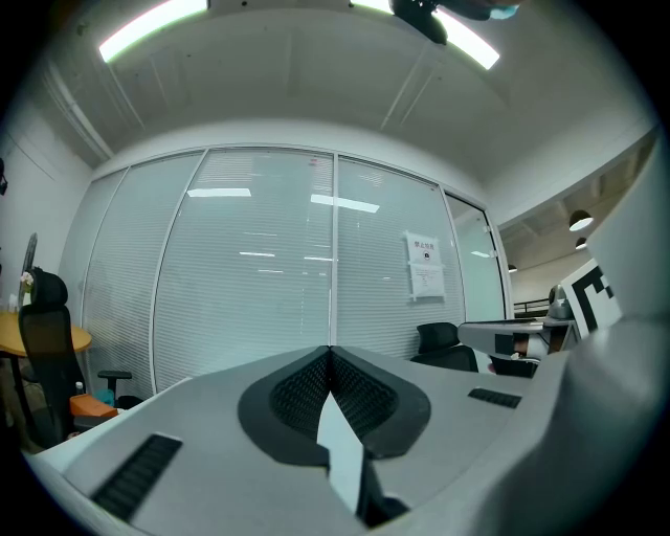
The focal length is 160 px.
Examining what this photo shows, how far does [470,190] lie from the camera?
1.590m

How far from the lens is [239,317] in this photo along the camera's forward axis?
76.3 cm

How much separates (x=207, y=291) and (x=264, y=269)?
361 mm

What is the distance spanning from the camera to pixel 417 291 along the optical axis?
1.020 m

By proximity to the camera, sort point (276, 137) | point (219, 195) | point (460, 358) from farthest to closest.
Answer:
point (276, 137) → point (219, 195) → point (460, 358)

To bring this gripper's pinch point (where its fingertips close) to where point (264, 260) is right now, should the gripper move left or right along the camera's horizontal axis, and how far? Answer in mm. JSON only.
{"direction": "left", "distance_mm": 406}

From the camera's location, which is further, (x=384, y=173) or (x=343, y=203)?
(x=384, y=173)

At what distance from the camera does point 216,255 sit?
32.04 inches

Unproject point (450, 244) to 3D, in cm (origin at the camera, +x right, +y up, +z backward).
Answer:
(105.7, 21.3, -122.5)

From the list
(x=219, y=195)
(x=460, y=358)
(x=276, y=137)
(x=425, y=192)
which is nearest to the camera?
(x=460, y=358)

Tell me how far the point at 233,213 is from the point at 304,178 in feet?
1.812

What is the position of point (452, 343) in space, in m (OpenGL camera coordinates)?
(0.796, -0.507, -0.846)

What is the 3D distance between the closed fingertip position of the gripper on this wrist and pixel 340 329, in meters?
0.808

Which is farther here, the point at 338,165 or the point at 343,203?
the point at 338,165

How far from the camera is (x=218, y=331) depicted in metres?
0.721

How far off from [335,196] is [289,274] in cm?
64.0

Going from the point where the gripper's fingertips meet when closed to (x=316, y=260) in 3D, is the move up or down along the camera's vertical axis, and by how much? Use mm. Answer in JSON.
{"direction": "up", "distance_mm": 100}

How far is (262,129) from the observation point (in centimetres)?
112.5

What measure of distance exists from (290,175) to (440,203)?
4.644 ft

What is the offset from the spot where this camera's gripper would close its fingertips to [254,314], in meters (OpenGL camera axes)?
(-0.432, -0.199, -0.676)

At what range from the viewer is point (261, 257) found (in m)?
0.868

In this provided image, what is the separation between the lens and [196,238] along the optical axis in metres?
0.810

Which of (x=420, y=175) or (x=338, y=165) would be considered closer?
(x=338, y=165)

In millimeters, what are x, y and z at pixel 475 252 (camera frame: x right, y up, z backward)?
(1584, 170, -1403)

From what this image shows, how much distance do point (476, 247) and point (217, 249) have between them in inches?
95.21

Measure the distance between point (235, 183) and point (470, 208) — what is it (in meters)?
2.551

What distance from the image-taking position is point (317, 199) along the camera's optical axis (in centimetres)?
103.6
